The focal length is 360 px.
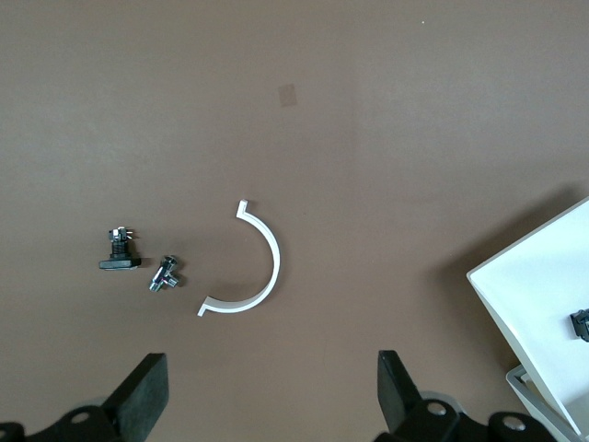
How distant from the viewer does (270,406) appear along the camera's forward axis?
1.982 feet

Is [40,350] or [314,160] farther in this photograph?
[40,350]

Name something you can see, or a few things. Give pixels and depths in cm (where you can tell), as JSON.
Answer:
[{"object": "drawer", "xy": [542, 313], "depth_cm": 54.2}, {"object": "button", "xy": [580, 325]}, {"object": "white half-ring", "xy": [275, 261]}]

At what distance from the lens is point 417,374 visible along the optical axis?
588 mm

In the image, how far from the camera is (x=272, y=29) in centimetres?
50.7

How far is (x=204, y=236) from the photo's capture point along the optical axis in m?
0.56

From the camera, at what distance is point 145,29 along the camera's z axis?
0.51 metres

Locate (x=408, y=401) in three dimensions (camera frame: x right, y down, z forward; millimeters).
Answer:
(35, 56, 113)

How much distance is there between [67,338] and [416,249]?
59.2cm

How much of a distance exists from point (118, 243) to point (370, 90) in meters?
0.45

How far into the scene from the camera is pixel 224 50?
51.3 centimetres

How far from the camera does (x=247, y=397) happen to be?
1.976 ft

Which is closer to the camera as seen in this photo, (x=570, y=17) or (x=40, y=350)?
(x=570, y=17)

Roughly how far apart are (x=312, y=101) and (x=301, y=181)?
11.8 centimetres

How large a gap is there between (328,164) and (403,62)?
0.592 ft

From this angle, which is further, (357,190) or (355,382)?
(355,382)

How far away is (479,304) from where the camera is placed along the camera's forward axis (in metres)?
0.57

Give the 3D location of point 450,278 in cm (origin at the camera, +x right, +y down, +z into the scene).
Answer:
(24.1, 8.4, 56.0)
